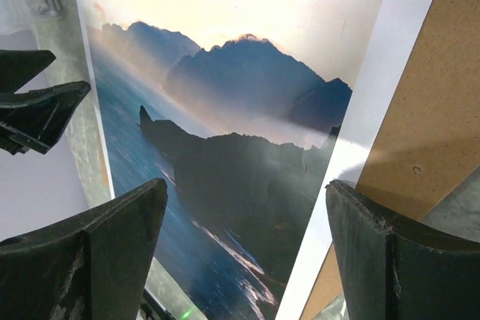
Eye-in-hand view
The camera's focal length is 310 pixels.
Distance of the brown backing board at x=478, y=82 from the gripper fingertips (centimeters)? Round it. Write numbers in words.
ten centimetres
